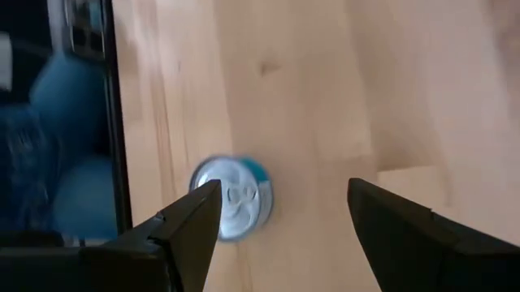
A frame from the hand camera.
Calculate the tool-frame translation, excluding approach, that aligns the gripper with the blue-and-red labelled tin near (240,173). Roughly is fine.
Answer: left 3 centimetres; down 6 centimetres
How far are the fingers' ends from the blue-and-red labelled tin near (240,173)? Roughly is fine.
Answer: 15 centimetres
